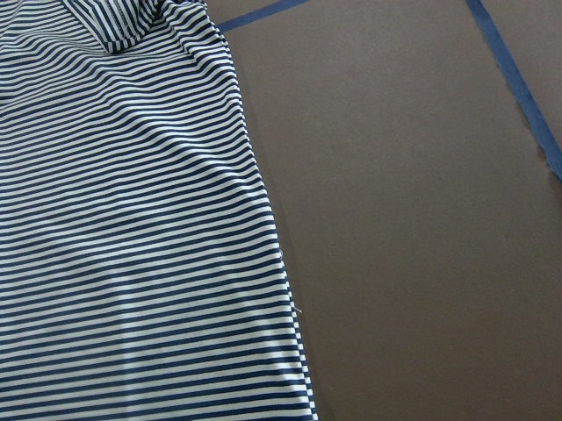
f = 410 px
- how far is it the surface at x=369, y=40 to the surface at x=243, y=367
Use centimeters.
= 24.1
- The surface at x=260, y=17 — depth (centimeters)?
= 32.7
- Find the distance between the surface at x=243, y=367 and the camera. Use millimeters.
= 244
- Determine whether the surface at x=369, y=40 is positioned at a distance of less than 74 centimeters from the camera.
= yes
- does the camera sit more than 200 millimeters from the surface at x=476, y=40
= yes
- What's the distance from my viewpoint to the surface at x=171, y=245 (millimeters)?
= 280
